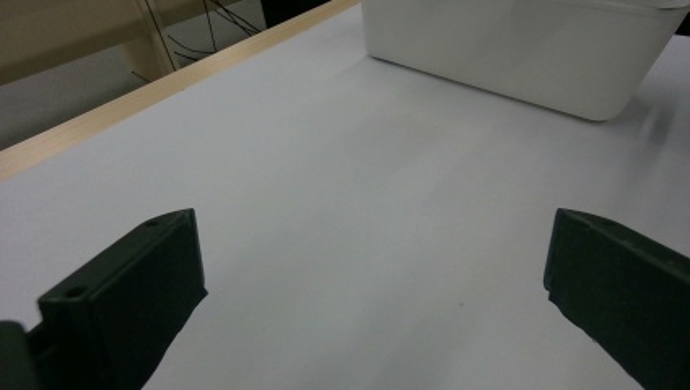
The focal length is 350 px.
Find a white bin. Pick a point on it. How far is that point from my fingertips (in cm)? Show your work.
Where the fingertips would meet: at (375, 218), depth ≈ 11.4 cm
White bin: at (521, 49), depth ≈ 30.3 cm
Forward = object depth − fingertip depth = 30.3 − 11.4 = 18.9 cm
Right of the fingertips ≈ 14.3 cm
Down from the fingertips ≈ -13.4 cm
Total distance = √(forward² + right² + down²) = √(18.9² + 14.3² + (-13.4)²) = 27.2 cm
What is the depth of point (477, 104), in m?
0.34
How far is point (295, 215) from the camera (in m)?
0.25
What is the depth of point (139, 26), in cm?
147.1
